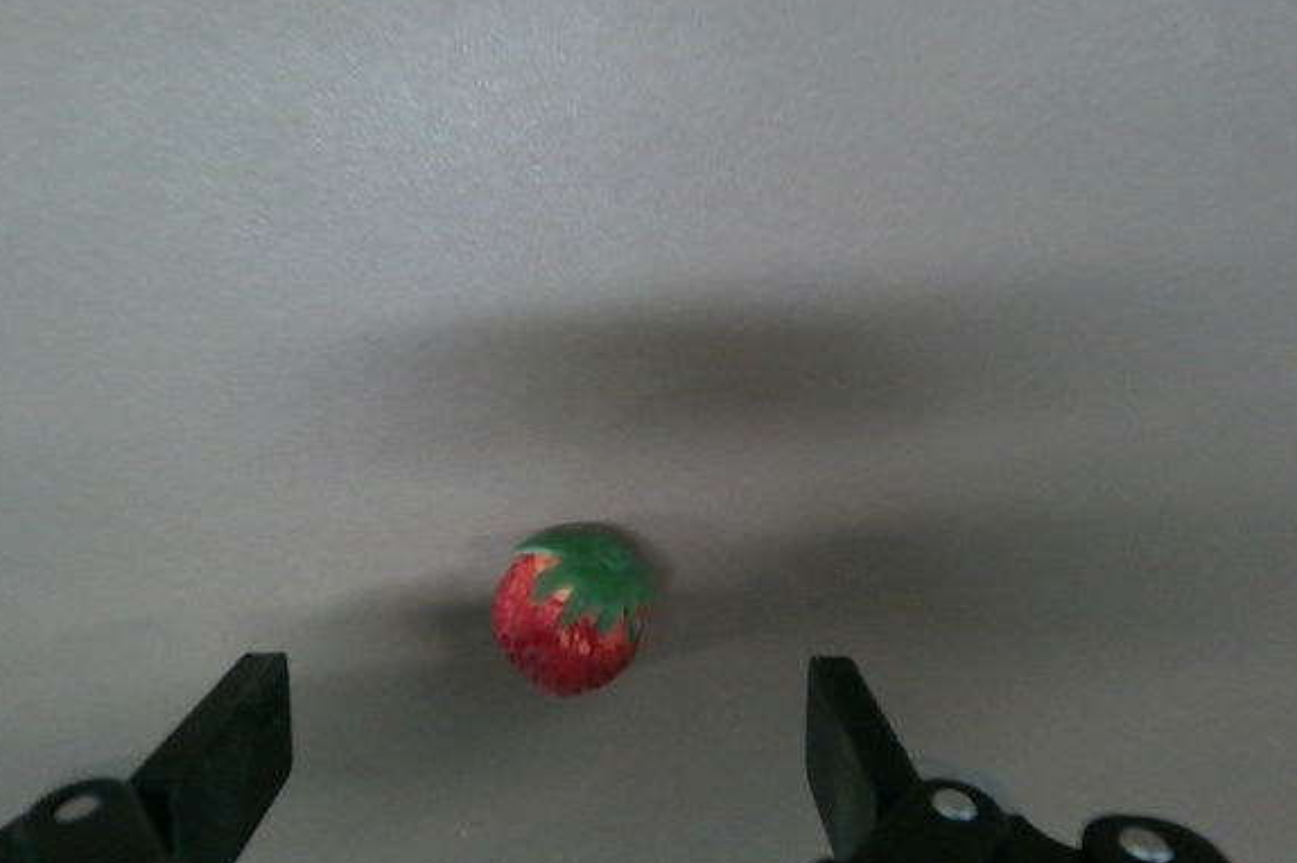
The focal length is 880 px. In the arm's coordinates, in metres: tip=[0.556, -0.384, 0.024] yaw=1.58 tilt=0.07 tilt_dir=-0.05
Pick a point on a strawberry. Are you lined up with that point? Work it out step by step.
Strawberry: pixel (570, 604)
Spot straight below the gripper: (553, 655)
Error right in the image ≈ 0.004 m
Error up in the image ≈ 0.009 m
Image right, in the arm's axes = (cos(yaw), sin(yaw)) = (cos(1.58), sin(1.58)) = (-0.009, 1.000)
Image up, in the arm's axes = (-sin(yaw), cos(yaw)) = (-1.000, -0.009)
Move = error right × image right + error up × image up = 0.004 × (-0.009, 1.000) + 0.009 × (-1.000, -0.009) = (-0.009, 0.004) m
Goal = tip + move = (0.556, -0.384) + (-0.009, 0.004) = (0.547, -0.380) m
Distance to move = √((-0.009)² + 0.004²) = 0.010 m
Lined up (within 0.02 m)? 0.010 < 0.02, so yes
